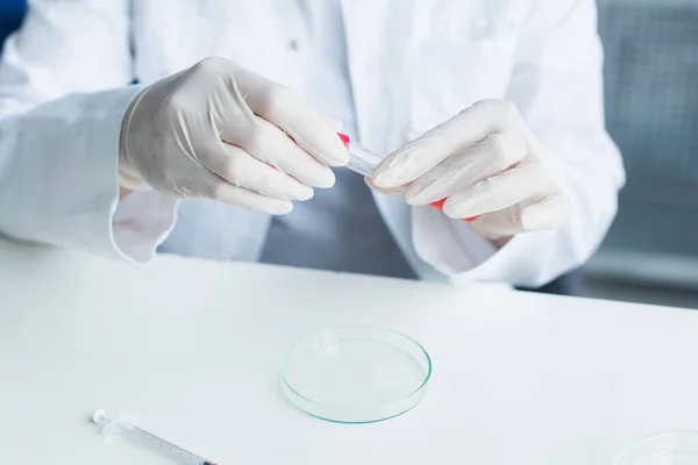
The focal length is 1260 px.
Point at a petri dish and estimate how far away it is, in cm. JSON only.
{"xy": [356, 374], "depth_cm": 81.8}
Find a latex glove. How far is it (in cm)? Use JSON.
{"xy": [228, 140], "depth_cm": 85.2}
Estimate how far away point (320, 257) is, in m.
1.13
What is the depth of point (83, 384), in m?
0.81
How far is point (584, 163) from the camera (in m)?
1.06
